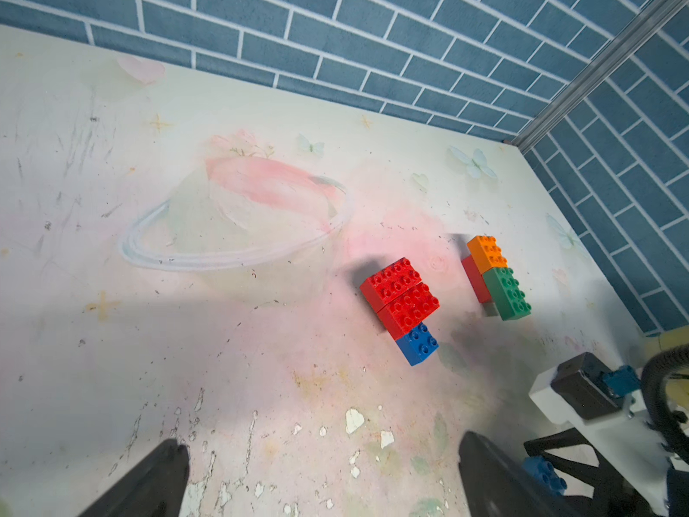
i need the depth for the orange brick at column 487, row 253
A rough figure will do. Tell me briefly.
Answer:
399 millimeters.
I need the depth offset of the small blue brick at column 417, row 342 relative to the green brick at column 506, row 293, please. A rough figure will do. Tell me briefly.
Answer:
Depth difference is -81 millimeters.
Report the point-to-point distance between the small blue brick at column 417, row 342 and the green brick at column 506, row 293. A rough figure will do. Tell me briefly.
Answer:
Around 156 millimeters, point to point.
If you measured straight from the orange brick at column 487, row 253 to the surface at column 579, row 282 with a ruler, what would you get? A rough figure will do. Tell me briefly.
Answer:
Looks like 282 millimeters.
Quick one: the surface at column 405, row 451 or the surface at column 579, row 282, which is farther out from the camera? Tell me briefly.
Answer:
The surface at column 579, row 282 is deeper.
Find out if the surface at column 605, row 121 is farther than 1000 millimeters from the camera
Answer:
nope
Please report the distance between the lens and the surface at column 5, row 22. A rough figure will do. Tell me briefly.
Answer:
Depth: 325 millimeters.
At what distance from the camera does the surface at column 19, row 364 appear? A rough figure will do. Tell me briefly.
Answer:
Depth: 176 millimeters.
